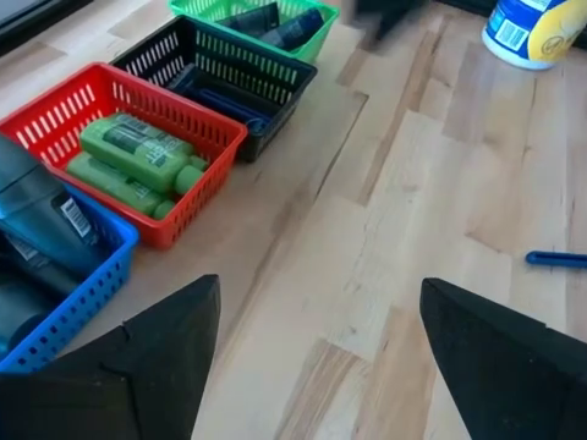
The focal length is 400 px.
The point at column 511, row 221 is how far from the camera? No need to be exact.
approximately 15 in
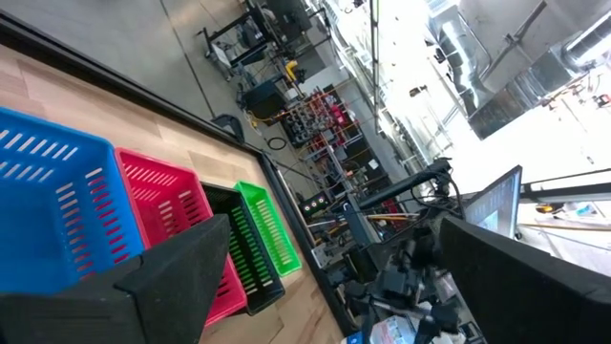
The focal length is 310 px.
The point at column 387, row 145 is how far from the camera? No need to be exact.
approximately 138 in
